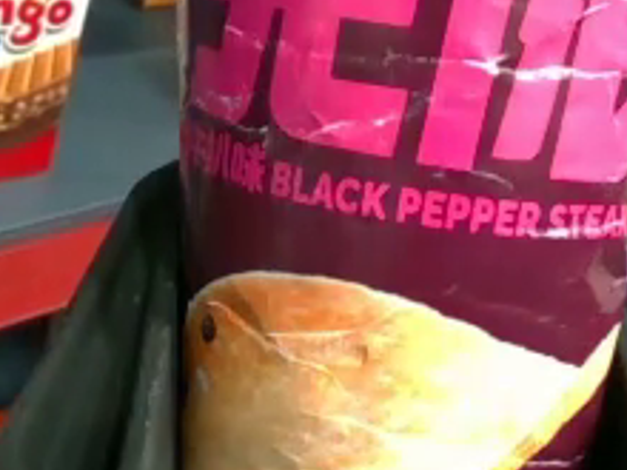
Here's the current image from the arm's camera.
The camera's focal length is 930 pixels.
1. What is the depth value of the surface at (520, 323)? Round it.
approximately 9cm
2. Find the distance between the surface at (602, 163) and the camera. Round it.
approximately 8cm
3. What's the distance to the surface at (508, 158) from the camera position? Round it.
approximately 8cm
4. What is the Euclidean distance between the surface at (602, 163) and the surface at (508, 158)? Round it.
approximately 1cm
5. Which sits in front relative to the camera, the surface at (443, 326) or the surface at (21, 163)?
the surface at (443, 326)
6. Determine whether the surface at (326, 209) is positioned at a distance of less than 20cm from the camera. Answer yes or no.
yes
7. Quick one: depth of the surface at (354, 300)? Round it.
approximately 9cm
